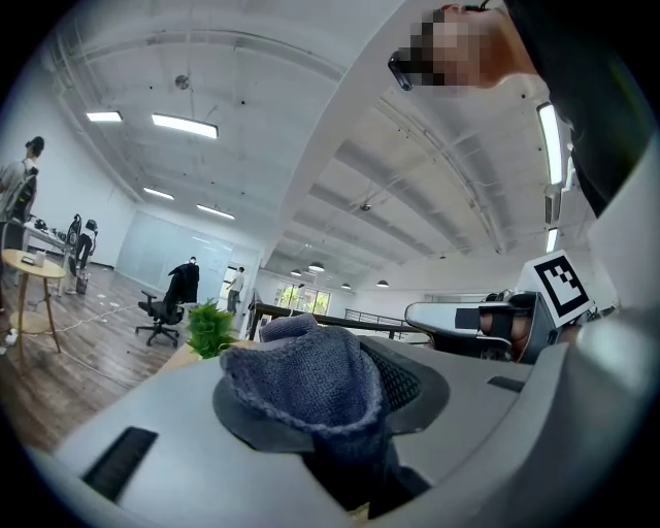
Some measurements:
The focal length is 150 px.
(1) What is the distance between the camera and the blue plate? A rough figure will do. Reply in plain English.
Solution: No blue plate in view, so I can't say.
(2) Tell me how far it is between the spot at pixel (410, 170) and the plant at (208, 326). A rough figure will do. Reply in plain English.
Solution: Close to 3.2m.
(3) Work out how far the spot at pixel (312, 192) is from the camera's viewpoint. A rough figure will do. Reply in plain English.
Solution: It's about 3.6m away.
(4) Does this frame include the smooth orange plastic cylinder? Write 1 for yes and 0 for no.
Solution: 0
